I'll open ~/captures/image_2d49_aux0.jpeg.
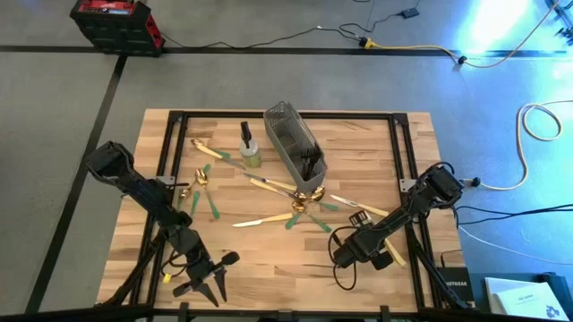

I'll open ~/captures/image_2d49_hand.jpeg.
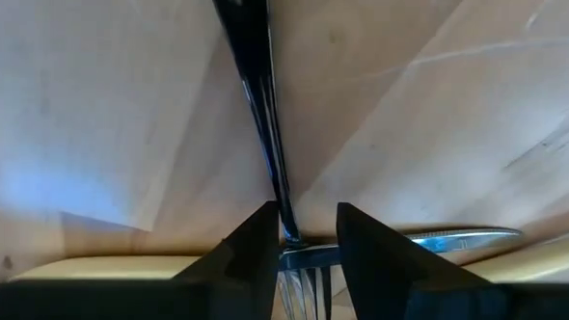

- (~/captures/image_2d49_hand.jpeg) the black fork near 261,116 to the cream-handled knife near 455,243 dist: 100 mm
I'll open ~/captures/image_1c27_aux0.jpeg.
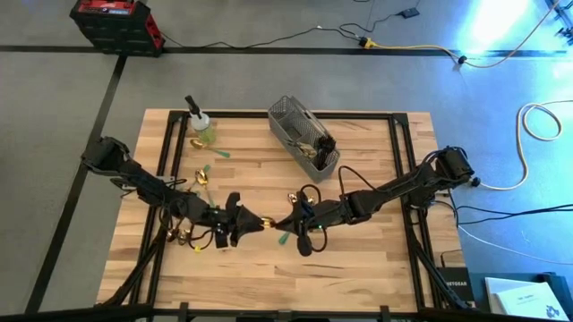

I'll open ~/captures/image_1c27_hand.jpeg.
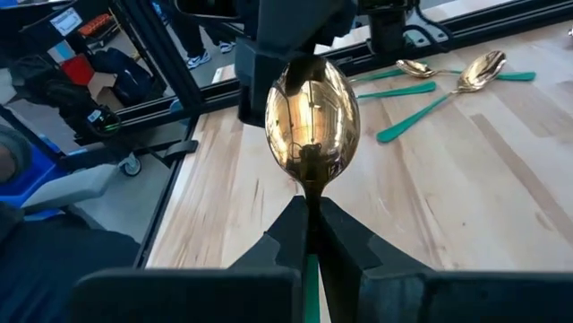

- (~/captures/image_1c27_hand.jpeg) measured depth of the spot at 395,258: 63 mm
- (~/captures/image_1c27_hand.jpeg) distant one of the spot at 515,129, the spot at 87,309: the spot at 515,129
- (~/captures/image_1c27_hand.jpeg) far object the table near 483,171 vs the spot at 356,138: the table near 483,171
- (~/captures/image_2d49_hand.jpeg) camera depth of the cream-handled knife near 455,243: 128 mm
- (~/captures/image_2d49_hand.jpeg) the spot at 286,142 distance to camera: 89 mm
